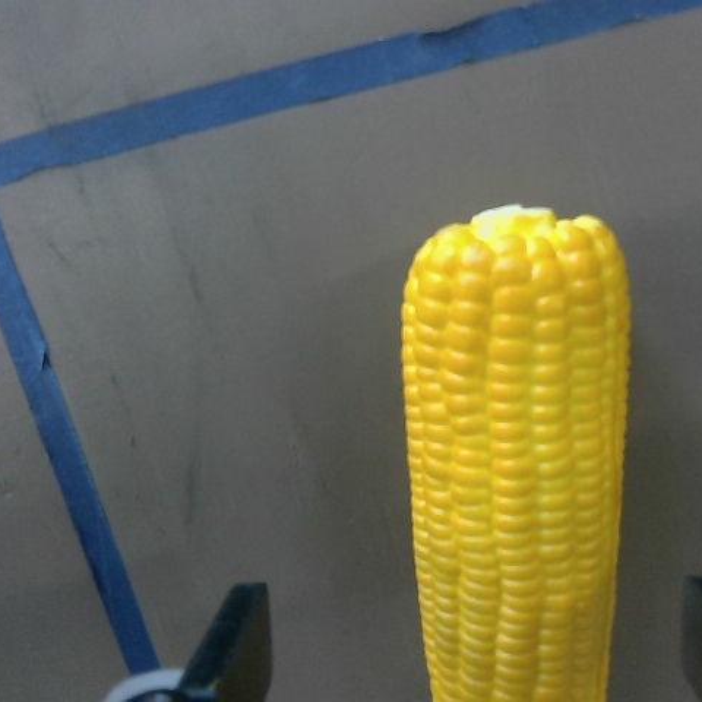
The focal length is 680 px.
From the camera, how far is the corn located at (516, 468) in mm? A rough figure will do.
135

How do I reposition the tool tip sideways and up or down so it's aimed at the corn located at (516, 468) in mm? A rough figure will do. Positive means right and up.
7, 37

